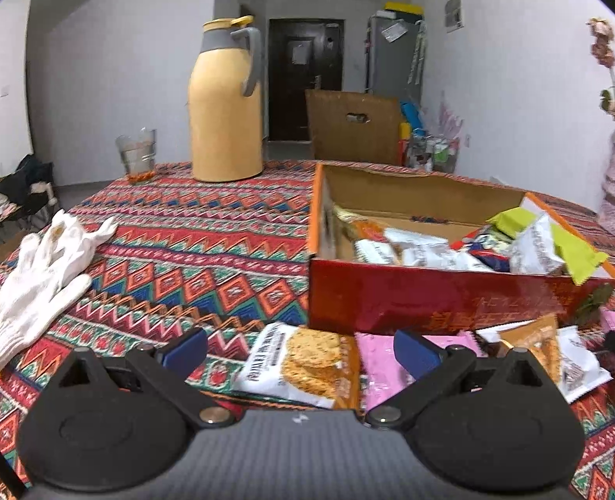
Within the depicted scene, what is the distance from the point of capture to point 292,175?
1.799ft

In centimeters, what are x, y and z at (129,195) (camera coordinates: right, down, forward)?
(-32.7, -10.3, 46.3)

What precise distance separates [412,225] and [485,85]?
65.27 inches

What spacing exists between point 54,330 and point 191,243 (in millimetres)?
185

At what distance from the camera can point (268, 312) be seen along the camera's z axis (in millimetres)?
231

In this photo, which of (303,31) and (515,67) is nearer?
(515,67)

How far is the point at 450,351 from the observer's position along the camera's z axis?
0.10m

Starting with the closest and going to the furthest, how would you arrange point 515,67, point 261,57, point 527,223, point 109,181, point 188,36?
point 527,223 → point 261,57 → point 515,67 → point 188,36 → point 109,181

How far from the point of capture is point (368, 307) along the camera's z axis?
190mm

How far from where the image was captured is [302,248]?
12.51 inches

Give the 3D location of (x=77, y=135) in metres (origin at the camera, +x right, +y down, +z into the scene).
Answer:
(-2.652, -1.362, 2.409)

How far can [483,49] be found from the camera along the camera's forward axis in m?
1.25

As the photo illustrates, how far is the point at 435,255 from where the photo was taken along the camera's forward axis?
20.4 cm

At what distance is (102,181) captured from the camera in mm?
2733

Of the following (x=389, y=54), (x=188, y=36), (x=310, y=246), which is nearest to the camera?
(x=310, y=246)

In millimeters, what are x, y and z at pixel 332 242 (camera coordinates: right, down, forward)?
(25, -8, 292)

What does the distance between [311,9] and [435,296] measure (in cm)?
492.6

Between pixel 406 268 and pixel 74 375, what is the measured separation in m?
0.17

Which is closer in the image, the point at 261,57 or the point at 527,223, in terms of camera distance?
the point at 527,223

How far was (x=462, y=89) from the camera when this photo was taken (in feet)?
5.36

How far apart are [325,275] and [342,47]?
4827mm

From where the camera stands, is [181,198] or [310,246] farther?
[181,198]

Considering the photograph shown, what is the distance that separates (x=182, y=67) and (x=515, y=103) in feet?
8.59
